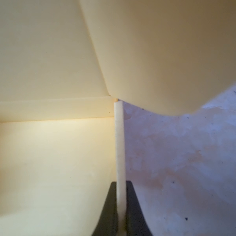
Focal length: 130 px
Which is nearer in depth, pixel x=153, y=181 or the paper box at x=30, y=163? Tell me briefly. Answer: Going with the paper box at x=30, y=163.
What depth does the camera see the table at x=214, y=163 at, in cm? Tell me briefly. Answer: Approximately 14.9 cm.
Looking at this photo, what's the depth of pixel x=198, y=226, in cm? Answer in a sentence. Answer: I'd estimate 13.2 cm.
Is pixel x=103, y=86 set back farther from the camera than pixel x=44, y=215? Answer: No
